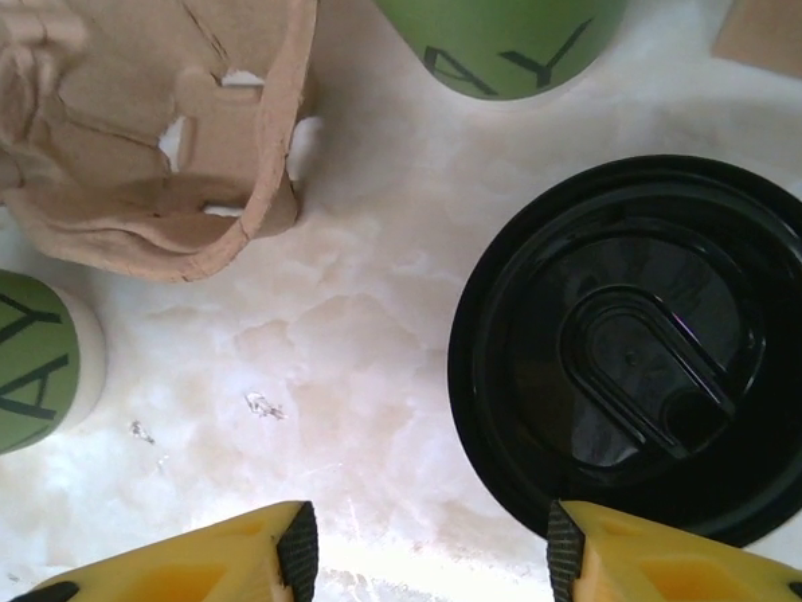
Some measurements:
(1) In the camera image, with column numbers increasing rightward, does the black lid at (654, 355) have a smaller or larger column number than the gripper?
A. smaller B. larger
Solution: B
(2) Picture a shutter sliding up over the image from the bottom. Which gets covered first: the black lid at (654, 355) or the cup at (497, 50)?
A. the black lid B. the cup
Solution: A
(3) Measuring horizontal pixel position from the image's left edge, is the cup at (497, 50) farther from that edge than the black lid at (654, 355)?
A. no B. yes
Solution: A
